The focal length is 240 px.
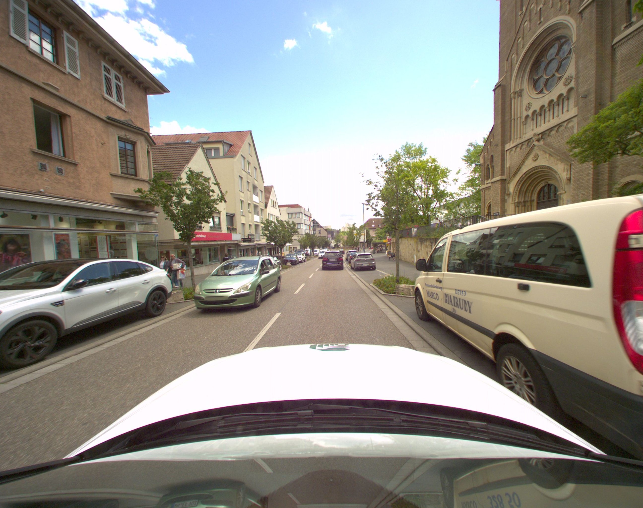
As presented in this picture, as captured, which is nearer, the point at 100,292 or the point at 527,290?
the point at 527,290

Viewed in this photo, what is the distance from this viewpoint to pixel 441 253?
4.09m

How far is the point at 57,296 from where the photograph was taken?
4066 millimetres

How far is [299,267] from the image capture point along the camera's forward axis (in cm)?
2760

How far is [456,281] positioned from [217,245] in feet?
73.9

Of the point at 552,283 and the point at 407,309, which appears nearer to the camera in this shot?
the point at 552,283

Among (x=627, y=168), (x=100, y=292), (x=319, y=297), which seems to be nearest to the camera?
(x=100, y=292)

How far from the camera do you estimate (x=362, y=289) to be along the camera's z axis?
32.0 feet

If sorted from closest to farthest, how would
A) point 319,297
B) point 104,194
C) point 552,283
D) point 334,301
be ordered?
point 552,283 < point 334,301 < point 319,297 < point 104,194

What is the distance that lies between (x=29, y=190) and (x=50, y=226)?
124cm

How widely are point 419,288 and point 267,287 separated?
5.08 meters

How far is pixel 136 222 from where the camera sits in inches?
452

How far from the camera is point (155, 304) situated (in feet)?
20.7

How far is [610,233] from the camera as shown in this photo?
1443 millimetres

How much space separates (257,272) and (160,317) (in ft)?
9.12

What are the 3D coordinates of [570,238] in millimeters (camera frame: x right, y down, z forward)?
(1677, -94, 1652)

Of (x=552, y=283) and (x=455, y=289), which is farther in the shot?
(x=455, y=289)

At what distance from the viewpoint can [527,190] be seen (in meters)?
18.5

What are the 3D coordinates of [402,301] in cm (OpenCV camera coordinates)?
(228, 144, 720)

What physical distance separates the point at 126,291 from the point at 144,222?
27.3ft

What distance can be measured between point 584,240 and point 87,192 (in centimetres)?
1333

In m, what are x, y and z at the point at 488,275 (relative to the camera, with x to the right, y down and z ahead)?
(1.73, 0.25, 2.56)

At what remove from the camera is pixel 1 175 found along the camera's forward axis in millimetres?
6756
